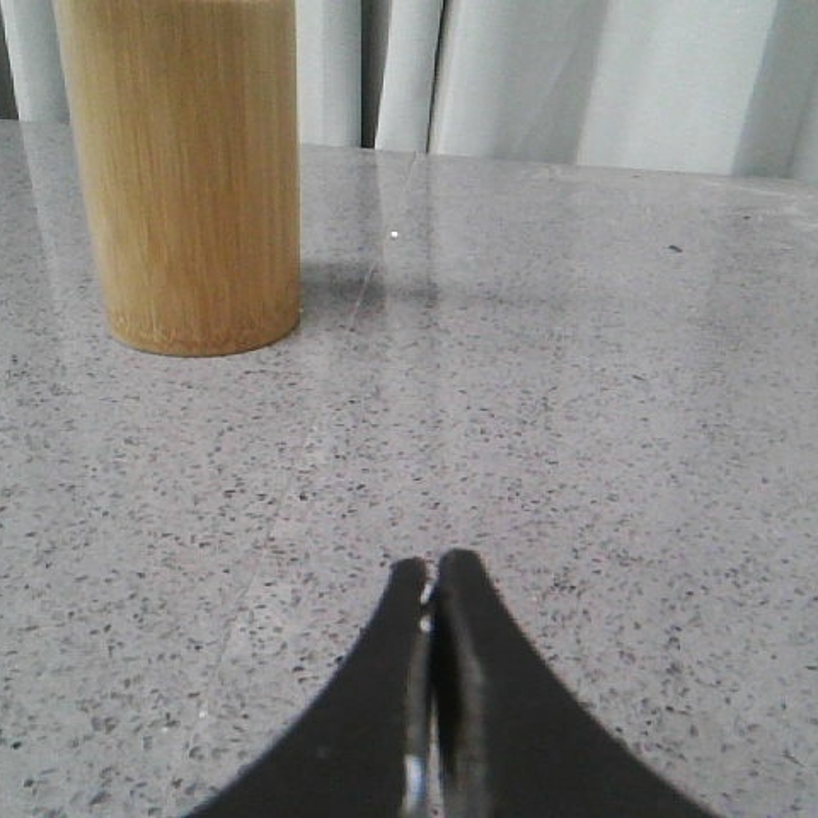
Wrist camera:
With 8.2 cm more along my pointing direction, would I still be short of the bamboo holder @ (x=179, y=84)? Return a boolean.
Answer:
True
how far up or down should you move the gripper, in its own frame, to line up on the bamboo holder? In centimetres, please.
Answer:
up 7
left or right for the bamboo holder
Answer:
left
